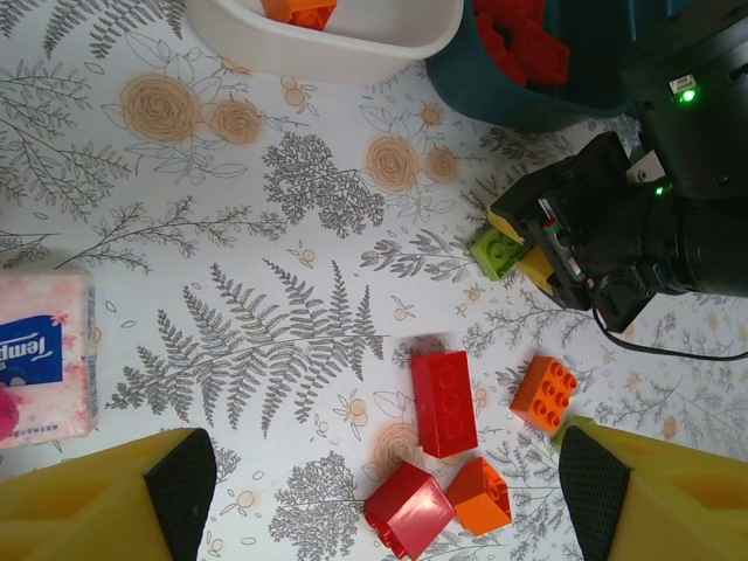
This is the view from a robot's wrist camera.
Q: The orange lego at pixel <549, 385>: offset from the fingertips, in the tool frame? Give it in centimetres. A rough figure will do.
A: Move the gripper 12 centimetres right, 14 centimetres down and 20 centimetres forward.
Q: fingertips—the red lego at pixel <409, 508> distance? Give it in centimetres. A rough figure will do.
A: approx 19 centimetres
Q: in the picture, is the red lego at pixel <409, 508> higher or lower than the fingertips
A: In the picture, the red lego at pixel <409, 508> appears lower than the fingertips.
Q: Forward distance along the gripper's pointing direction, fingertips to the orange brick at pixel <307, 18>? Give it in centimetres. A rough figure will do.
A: Estimated 24 centimetres.
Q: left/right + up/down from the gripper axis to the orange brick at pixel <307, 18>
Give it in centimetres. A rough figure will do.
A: Go 4 centimetres left and 10 centimetres up.
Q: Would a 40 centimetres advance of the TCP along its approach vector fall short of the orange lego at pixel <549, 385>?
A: No
